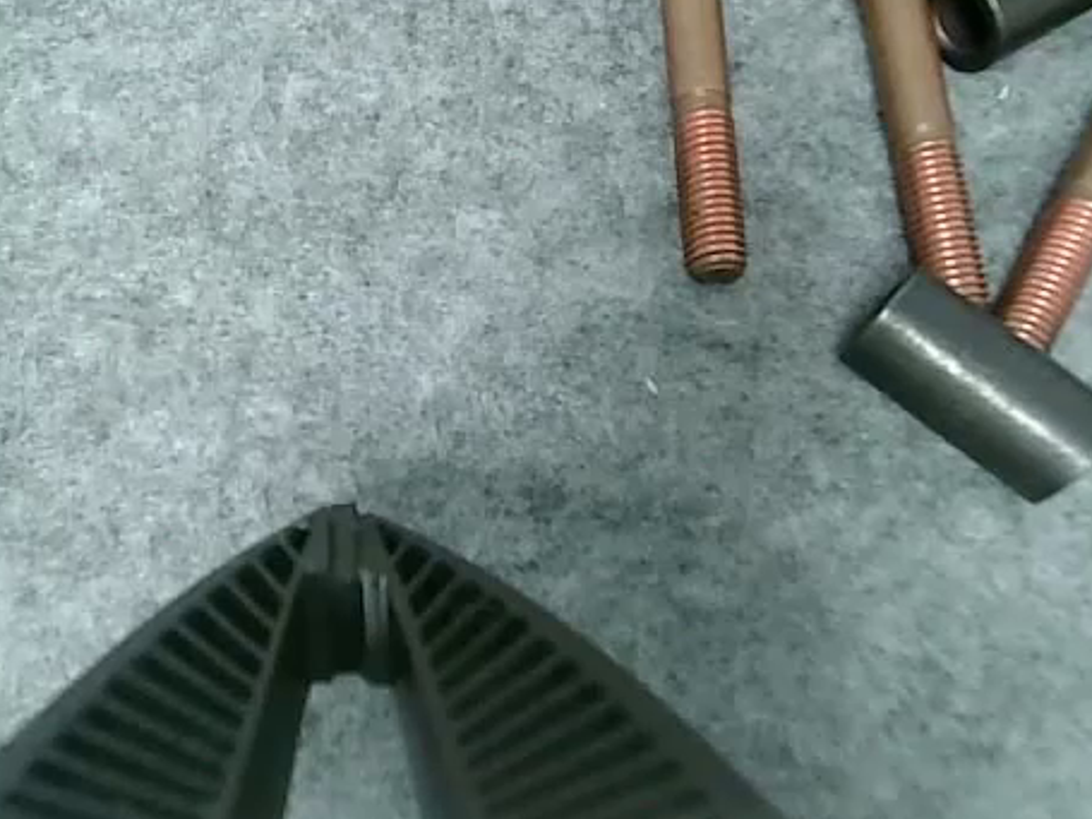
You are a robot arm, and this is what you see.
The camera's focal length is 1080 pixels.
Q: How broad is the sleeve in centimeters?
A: 1.7 centimetres
